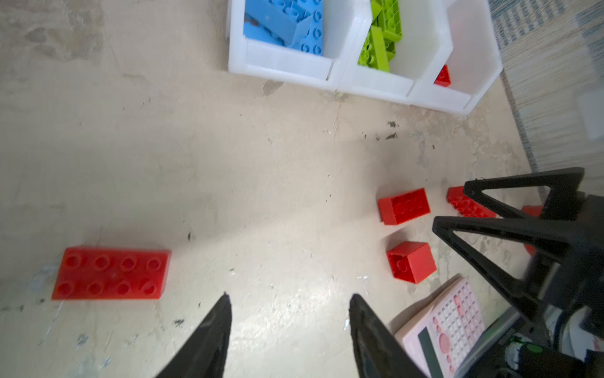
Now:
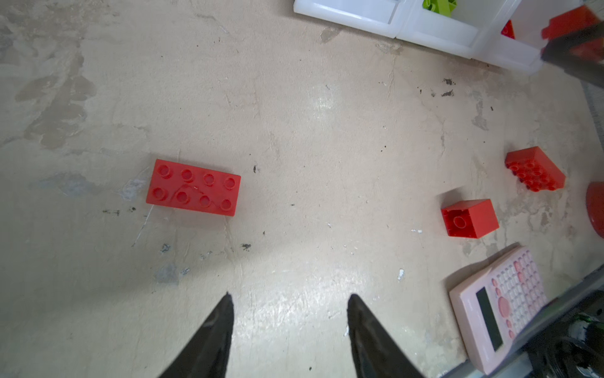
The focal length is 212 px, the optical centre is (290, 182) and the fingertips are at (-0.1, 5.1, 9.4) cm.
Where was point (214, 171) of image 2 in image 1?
[135, 253]
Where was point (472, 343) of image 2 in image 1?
out of view
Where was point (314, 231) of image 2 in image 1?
[255, 294]
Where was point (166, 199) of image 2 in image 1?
[75, 293]
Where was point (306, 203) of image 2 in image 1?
[247, 265]
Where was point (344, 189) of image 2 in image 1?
[288, 245]
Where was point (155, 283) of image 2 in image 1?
out of view
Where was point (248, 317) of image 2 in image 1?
out of view
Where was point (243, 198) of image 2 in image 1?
[175, 271]
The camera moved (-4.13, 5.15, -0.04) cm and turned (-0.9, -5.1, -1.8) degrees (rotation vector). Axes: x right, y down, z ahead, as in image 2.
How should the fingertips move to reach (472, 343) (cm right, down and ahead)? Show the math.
In image 1: out of view, so can't triangulate
Estimated depth ~ 22.5 cm
Right of the camera ~ 19.5 cm
Down from the camera ~ 16.0 cm
From the fingertips = (right, down, depth) - fingertips = (19.5, 16.0, 22.5) - (-0.1, 5.1, 9.4) = (19.6, 10.9, 13.1) cm
Would closing now pinch that exact spot? no
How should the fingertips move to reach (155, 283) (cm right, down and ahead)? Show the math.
In image 1: out of view, so can't triangulate
Estimated depth ~ 16.4 cm
Right of the camera ~ -10.4 cm
Down from the camera ~ 7.3 cm
From the fingertips = (right, down, depth) - fingertips = (-10.4, 7.3, 16.4) - (-0.1, 5.1, 9.4) = (-10.3, 2.2, 7.0) cm
Would closing now pinch that exact spot? no
